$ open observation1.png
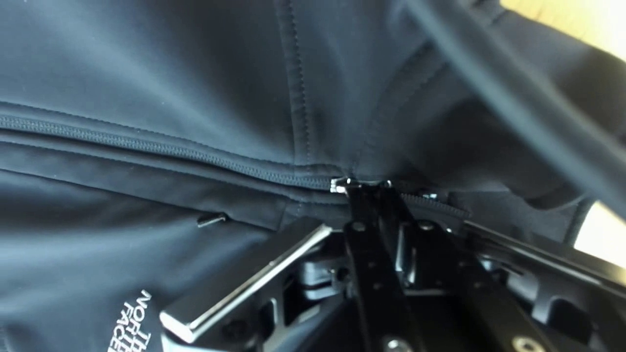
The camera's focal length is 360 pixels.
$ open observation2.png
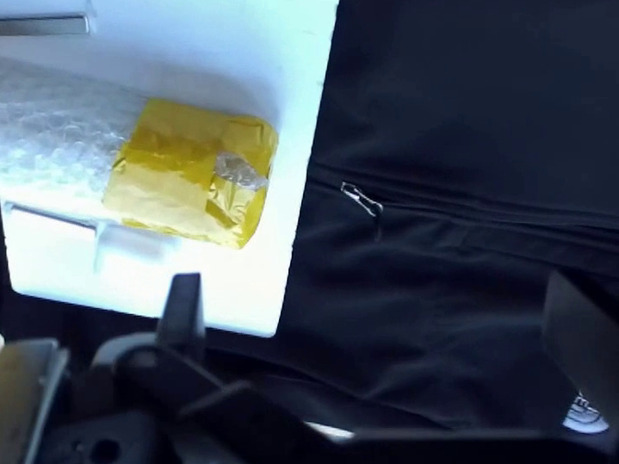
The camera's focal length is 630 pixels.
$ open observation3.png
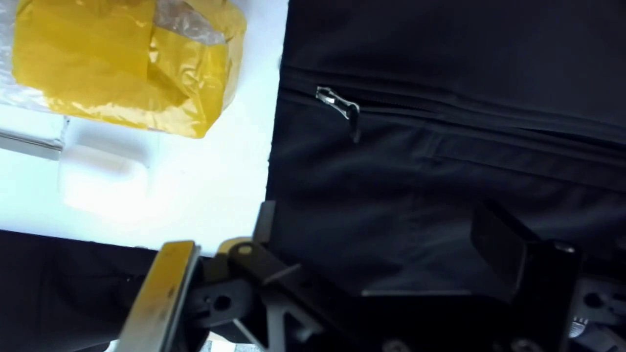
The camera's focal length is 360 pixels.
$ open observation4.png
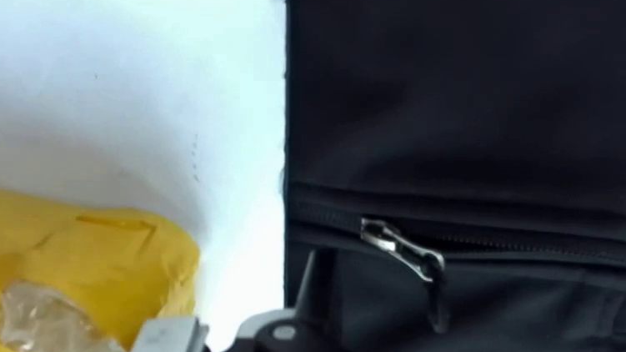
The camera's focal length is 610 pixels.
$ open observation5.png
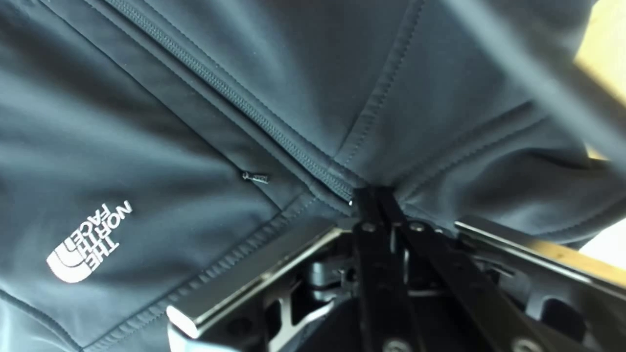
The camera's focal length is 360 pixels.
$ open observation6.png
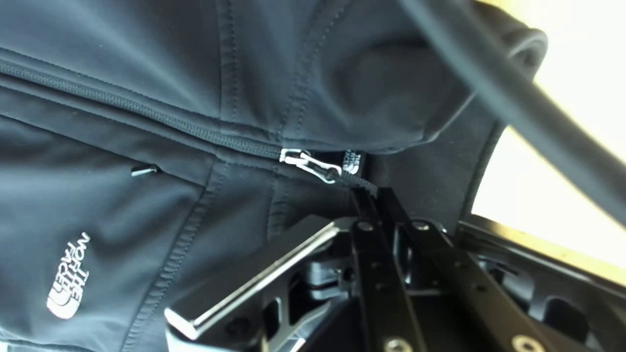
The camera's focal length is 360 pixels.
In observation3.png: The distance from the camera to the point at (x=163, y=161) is 24cm.
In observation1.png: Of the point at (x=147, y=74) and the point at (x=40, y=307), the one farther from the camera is the point at (x=40, y=307).
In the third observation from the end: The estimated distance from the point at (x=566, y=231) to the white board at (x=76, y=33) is 15cm.
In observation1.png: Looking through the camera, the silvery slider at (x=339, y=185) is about 17cm away.
